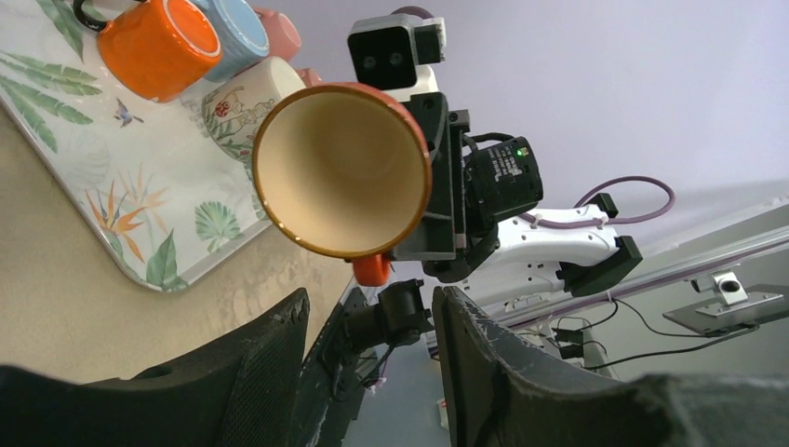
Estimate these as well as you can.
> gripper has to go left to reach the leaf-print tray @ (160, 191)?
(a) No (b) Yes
b
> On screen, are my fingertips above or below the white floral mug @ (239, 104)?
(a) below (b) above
a
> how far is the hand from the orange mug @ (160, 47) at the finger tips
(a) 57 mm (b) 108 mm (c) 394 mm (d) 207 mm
c
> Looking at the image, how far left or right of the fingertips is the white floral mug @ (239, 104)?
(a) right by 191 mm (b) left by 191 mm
b
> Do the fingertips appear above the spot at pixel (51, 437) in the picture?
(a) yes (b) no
a
